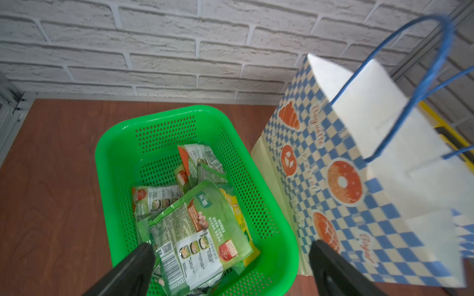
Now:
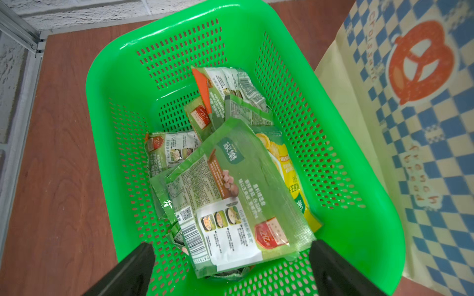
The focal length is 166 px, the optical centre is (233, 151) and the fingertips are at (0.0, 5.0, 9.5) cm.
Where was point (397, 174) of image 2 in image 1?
[291, 211]
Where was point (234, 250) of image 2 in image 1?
[204, 268]
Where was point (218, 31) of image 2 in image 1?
[193, 122]
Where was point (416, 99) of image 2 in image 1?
[290, 175]
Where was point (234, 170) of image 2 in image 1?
[205, 211]
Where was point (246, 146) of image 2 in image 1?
[214, 196]
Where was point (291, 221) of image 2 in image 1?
[239, 240]
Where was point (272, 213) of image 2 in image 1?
[229, 237]
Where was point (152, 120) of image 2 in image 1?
[135, 177]
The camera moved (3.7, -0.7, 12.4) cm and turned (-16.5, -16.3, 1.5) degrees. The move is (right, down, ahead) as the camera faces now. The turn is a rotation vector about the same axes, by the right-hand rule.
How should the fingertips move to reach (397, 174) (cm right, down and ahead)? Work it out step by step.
Same point in image 1: (291, 211)
Lens distortion: small
With the camera's turn undone = (291, 211) rotated by (16.5, 16.3, -1.5) degrees = (347, 163)
Parallax in x = 347 - 397 = -50 px
Pixels from centre = 347 - 233 = 114 px
Depth = (focal length × move right - pixels from centre × move ahead) / parallax = (166 × 3.7 - 114 × 12.4) / (-50) = (614.2 - 1413.6) / (-50) = -799.4 / (-50) = 16.0 cm
Right of the camera ≈ 15.8 cm
Down from the camera ≈ 2.0 cm
From the fingertips = (right, down, depth) - fingertips = (15.8, 2.0, 16.0) - (0.0, 5.0, 9.5) = (15.8, -3.0, 6.5) cm
Is that point where the fingertips would close? no
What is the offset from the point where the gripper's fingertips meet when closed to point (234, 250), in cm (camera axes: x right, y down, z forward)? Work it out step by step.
Same point in image 1: (204, 268)
Lens distortion: small, but non-square pixels can throw off triangulation
Depth by eye ≈ 17.3 cm
Right of the camera ≈ 0.1 cm
Down from the camera ≈ 9.7 cm
From the fingertips = (right, down, depth) - fingertips = (0.1, 9.7, 17.3) - (0.0, 5.0, 9.5) = (0.1, 4.7, 7.8) cm
Is that point where the fingertips would close? no
